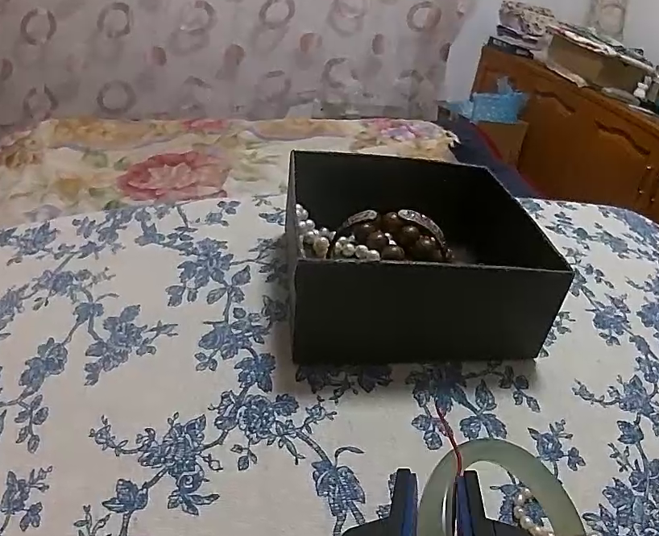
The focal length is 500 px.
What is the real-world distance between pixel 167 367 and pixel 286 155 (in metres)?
1.038

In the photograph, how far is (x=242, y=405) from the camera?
0.671ft

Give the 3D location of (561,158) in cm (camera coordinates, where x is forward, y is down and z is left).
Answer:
(170.1, -44.5, -84.4)

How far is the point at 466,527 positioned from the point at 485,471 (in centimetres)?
10.5

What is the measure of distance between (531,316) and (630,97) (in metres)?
1.747

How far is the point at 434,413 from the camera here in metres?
0.208

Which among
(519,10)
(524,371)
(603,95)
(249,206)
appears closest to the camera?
(524,371)

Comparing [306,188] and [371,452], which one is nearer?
[371,452]

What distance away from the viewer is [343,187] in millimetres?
311

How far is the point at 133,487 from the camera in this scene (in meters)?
0.166

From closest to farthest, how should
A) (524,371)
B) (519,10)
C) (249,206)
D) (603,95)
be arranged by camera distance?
(524,371), (249,206), (603,95), (519,10)

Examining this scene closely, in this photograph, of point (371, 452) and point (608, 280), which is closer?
point (371, 452)

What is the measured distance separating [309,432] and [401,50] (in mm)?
2138

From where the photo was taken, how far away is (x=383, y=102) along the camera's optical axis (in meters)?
2.174

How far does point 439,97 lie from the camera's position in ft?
7.202

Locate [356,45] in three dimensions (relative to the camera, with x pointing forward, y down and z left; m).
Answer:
(2.002, -0.968, -0.072)

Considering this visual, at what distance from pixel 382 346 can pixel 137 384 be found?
11.5 centimetres

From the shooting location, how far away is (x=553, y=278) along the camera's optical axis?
8.32 inches

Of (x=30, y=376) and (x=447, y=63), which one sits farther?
(x=447, y=63)

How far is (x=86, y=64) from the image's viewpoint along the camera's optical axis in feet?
5.630

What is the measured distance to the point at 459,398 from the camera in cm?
21.7

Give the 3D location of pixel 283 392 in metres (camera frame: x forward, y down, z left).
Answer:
(0.213, 0.053, 0.021)

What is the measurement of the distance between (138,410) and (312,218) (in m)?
0.167
